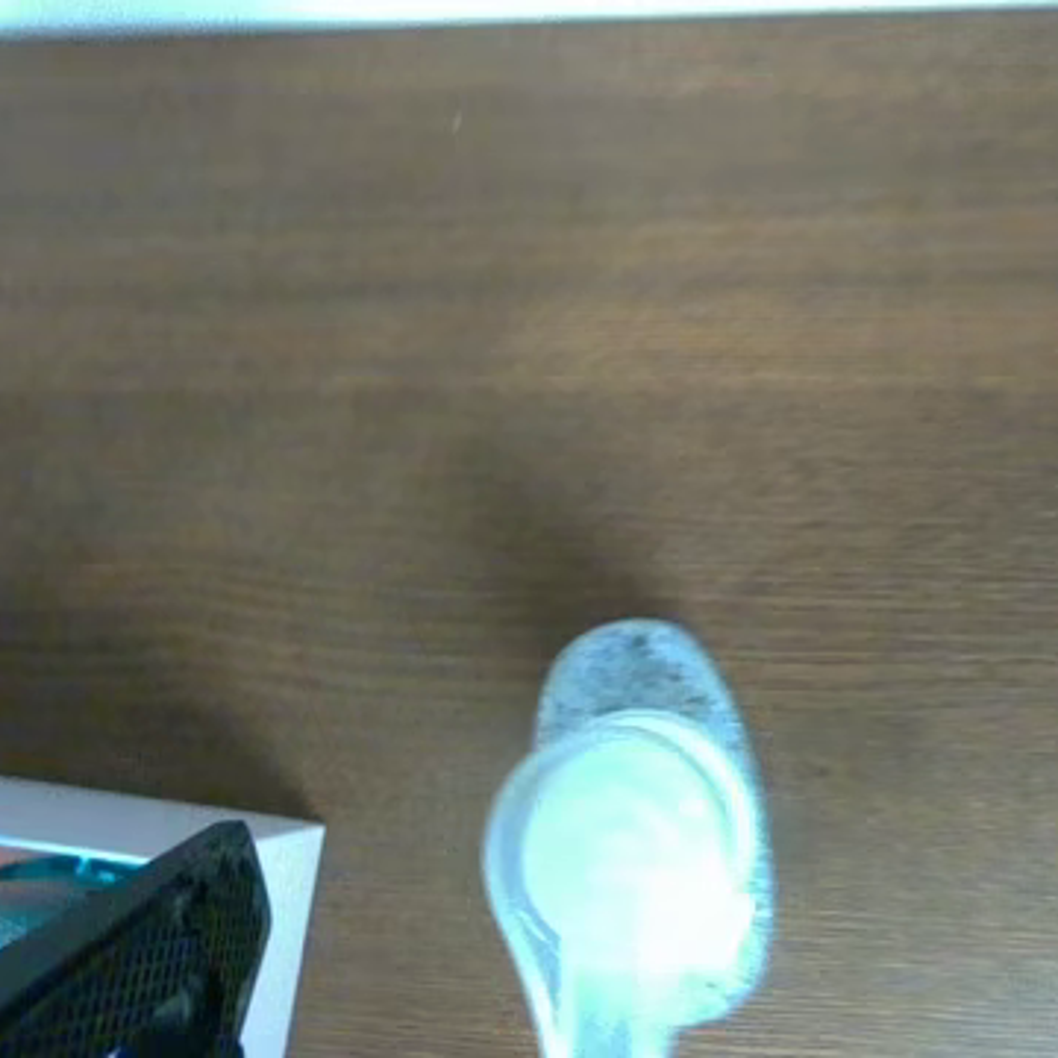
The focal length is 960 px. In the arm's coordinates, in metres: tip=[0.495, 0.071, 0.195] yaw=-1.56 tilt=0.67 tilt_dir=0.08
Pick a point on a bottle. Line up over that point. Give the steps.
Bottle: at (630, 839)
Spot straight below the gripper: (684, 845)
Offset right in the picture ≈ -0.008 m
Offset up in the picture ≈ 0.001 m
Picture right, in the arm's axes = (cos(yaw), sin(yaw)) = (cos(-1.56), sin(-1.56)) = (0.011, -1.000)
Picture up, in the arm's axes = (-sin(yaw), cos(yaw)) = (1.000, 0.011)
Move = offset right * picture right + offset up * picture up = -0.008 * (0.011, -1.000) + 0.001 * (1.000, 0.011) = (0.001, 0.008) m
New position = tip + move = (0.495, 0.071) + (0.001, 0.008) = (0.496, 0.079) m
Length of the move = sqrt(0.001^2 + 0.008^2) = 0.008 m
Lined up before moving (within 0.02 m)? 0.008 < 0.02, so yes
